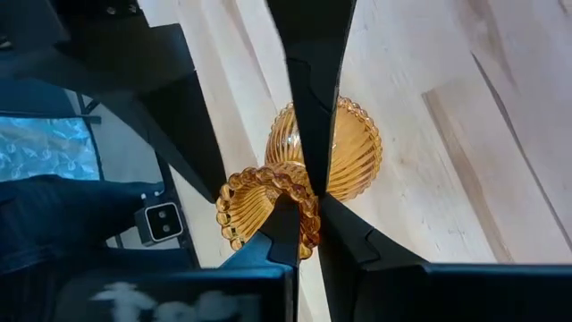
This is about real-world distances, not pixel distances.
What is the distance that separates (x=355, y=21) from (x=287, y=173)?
0.226 meters

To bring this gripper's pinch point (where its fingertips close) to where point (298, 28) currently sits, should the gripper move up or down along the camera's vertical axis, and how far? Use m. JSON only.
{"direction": "up", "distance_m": 0.051}

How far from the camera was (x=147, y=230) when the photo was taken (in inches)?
13.96

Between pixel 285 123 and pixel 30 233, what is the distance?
0.670 m

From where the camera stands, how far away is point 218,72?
1.192 ft

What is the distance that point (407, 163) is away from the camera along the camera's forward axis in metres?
0.254

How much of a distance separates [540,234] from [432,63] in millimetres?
152

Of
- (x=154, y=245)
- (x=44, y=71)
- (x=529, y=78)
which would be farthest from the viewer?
(x=154, y=245)

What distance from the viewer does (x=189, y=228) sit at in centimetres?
39.5

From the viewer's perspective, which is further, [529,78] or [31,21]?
[529,78]

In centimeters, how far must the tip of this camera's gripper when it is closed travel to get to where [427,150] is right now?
17.8

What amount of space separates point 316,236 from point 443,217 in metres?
0.192

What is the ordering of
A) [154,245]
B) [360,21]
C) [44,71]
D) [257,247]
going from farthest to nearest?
[154,245] > [360,21] > [44,71] > [257,247]

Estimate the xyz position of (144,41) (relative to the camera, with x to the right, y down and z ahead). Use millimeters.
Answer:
(-51, -43, 105)

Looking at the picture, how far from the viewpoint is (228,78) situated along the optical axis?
35.5 cm

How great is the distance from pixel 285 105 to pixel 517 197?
0.219 metres

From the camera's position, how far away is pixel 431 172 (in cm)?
24.5

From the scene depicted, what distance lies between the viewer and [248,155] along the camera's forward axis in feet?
1.125

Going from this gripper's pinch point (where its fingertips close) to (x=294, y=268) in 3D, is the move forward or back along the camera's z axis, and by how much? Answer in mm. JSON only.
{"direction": "back", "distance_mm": 50}

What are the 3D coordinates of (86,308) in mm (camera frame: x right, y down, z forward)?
(-24, 18, 35)

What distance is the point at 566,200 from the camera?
0.202 meters

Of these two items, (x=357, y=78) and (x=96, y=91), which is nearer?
(x=96, y=91)

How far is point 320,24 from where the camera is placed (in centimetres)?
7.1

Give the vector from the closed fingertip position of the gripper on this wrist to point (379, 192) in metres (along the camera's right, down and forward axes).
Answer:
(0.076, 0.011, 0.158)

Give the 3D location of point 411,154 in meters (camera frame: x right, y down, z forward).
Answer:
(0.110, -0.005, 0.252)

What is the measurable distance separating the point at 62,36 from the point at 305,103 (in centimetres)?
7.3

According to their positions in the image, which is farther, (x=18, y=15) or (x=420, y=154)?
(x=420, y=154)
